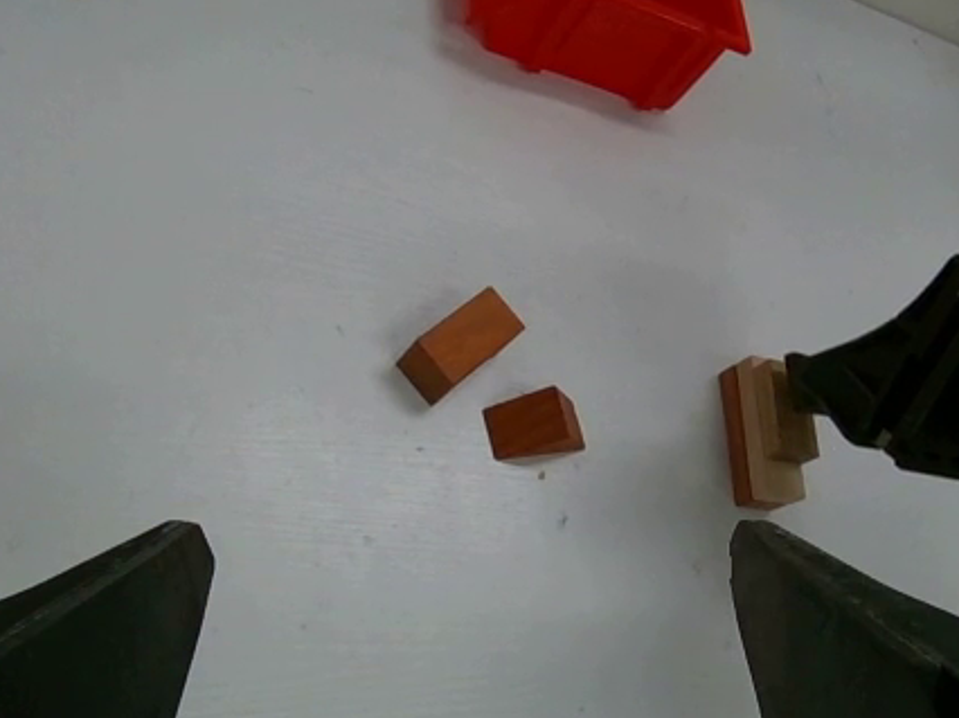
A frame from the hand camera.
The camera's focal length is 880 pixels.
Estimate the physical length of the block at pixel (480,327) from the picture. 6.4 centimeters
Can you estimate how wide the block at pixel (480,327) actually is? 2.9 centimeters
